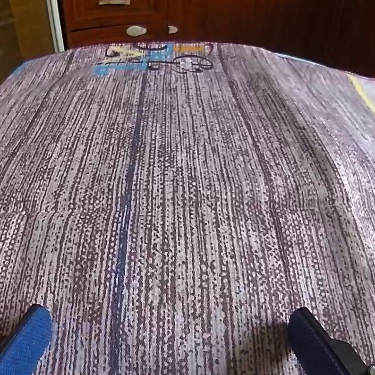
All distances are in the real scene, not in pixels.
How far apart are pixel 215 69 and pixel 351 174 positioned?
0.172m

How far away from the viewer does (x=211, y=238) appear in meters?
0.137

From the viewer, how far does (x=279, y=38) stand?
1.144 metres

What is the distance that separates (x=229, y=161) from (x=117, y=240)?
3.24 inches

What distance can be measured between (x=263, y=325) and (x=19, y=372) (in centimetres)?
9.6

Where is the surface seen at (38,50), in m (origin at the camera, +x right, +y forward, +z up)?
(-0.518, 0.869, 0.515)

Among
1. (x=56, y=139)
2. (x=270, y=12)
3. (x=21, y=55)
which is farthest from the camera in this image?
(x=270, y=12)

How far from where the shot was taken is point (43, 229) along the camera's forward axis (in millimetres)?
133

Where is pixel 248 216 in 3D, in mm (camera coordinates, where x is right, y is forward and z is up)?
(32, 147, -14)

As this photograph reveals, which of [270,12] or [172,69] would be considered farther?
[270,12]

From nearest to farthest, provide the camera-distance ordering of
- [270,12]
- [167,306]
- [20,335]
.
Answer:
1. [20,335]
2. [167,306]
3. [270,12]

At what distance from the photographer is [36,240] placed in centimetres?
12.8

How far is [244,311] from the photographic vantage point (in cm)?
11.2

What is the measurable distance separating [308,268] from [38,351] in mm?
125

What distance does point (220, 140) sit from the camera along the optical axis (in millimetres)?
189

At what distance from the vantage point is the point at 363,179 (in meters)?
0.170

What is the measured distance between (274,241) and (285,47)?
1307mm

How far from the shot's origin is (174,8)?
1028 mm

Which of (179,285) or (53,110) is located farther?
(53,110)

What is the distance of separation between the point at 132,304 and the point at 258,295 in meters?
0.055

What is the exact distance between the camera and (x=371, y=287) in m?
0.121

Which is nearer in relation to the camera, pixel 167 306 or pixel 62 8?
pixel 167 306

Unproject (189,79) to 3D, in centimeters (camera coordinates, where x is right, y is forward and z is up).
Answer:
(0.3, 25.5, 10.0)
